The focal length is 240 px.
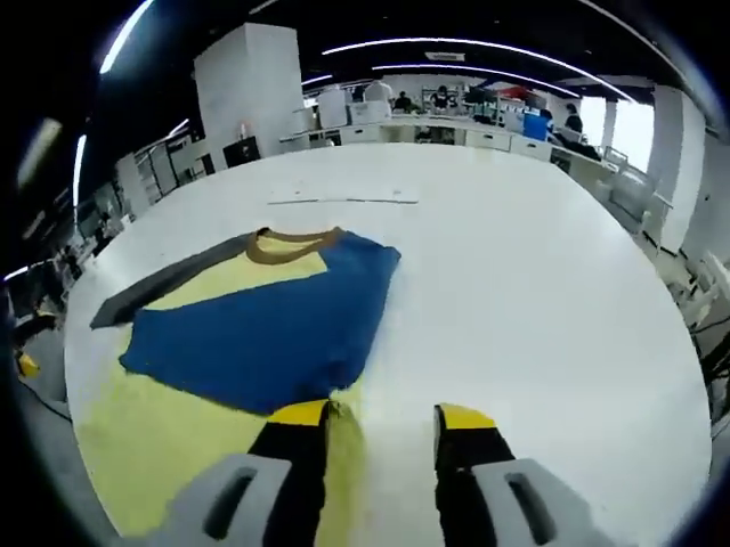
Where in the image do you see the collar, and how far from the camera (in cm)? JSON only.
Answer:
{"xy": [294, 242], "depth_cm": 28.7}

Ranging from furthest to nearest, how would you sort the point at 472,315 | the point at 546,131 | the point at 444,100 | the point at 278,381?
the point at 444,100, the point at 546,131, the point at 472,315, the point at 278,381

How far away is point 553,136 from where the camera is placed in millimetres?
1456

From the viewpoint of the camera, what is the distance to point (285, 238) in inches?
11.64

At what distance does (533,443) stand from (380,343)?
13.0 centimetres

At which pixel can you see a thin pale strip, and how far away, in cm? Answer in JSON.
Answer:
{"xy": [343, 199], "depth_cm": 38.3}

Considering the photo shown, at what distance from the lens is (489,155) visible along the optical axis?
63.4 centimetres

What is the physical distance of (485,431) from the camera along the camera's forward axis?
3.03 inches

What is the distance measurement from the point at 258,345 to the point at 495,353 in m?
0.182

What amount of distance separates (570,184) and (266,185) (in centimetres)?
85.7

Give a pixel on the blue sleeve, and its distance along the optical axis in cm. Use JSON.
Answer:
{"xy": [268, 332], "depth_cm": 18.4}

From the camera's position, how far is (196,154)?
6.983 feet

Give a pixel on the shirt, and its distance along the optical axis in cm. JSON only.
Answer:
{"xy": [297, 325], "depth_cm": 18.6}

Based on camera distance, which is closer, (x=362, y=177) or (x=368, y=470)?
(x=368, y=470)

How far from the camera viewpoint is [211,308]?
21.1cm

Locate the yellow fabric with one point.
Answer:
[160, 439]

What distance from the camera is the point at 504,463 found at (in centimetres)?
5.4

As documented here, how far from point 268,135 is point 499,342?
2866 mm

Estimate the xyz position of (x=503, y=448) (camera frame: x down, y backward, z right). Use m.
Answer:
(0.055, -0.063, 0.045)

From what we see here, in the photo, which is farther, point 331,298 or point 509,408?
point 331,298

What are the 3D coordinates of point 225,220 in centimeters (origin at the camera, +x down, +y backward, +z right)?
(-14.8, -40.5, -31.0)

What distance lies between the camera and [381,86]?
2.923 metres
